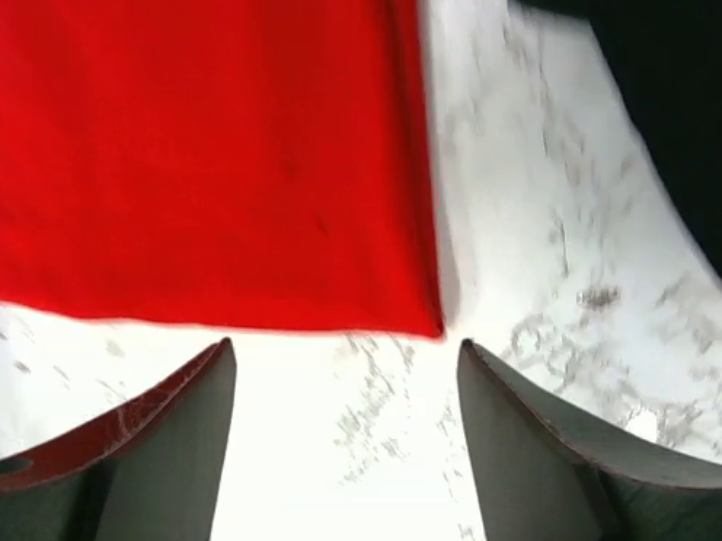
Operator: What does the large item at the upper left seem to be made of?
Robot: Soft fabric
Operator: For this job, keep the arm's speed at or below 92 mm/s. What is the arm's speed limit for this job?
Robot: The arm's speed limit is 92 mm/s.
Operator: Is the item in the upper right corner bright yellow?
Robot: No, the item in the upper right corner is black.
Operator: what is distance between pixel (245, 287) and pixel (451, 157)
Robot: About 9.9 centimetres.
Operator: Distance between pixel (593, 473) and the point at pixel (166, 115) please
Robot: About 19.4 centimetres.
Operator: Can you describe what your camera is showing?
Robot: A red cloth lies on a white surface with grey marbled veining, with a black item at the upper right and my two gripper fingers at the bottom.
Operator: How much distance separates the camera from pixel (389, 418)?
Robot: About 25.3 centimetres.
